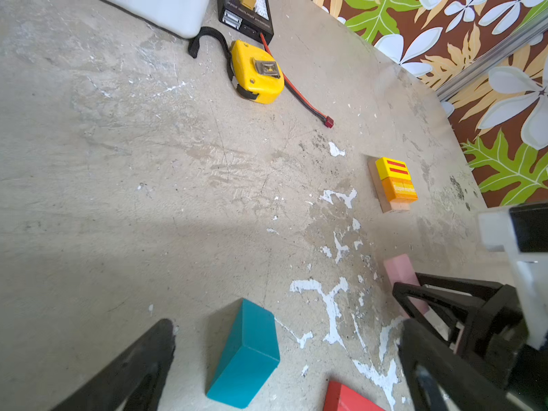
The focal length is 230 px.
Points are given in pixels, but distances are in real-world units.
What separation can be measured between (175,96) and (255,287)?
0.555 feet

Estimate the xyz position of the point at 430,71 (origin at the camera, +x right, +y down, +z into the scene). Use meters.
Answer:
(0.469, -0.375, 0.656)

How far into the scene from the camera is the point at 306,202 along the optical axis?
0.25 m

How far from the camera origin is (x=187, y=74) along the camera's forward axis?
22.4 centimetres

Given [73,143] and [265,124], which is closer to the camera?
[73,143]

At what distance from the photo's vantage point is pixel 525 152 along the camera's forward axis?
1.838 ft

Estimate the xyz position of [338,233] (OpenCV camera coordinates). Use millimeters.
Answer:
(73, 29, 254)

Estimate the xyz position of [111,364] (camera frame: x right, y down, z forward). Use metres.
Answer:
(-0.047, 0.044, 0.071)

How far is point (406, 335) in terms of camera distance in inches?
3.53

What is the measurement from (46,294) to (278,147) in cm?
20.4

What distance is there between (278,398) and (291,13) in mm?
474

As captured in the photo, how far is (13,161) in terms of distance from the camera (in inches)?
5.55

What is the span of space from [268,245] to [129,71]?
0.18 m

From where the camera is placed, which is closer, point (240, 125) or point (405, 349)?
point (405, 349)

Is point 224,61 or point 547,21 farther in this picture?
point 547,21

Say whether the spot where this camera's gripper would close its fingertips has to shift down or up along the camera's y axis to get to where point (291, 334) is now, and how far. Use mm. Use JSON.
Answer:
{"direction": "down", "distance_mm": 48}

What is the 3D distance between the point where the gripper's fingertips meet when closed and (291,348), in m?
0.11

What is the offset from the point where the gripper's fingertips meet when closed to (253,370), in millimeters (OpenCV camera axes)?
(-17, 46, 51)

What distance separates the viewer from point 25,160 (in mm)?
143

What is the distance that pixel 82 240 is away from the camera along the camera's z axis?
0.14m

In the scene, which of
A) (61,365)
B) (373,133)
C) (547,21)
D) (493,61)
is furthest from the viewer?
(493,61)

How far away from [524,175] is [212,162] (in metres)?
0.79

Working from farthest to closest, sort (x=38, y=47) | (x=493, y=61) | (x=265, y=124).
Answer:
1. (x=493, y=61)
2. (x=265, y=124)
3. (x=38, y=47)

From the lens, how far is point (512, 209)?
0.15 m

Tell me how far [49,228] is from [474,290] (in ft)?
1.09

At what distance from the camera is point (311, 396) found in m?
0.18

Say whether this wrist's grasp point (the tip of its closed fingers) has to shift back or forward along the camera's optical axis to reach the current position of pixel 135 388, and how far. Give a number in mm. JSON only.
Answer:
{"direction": "back", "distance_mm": 20}
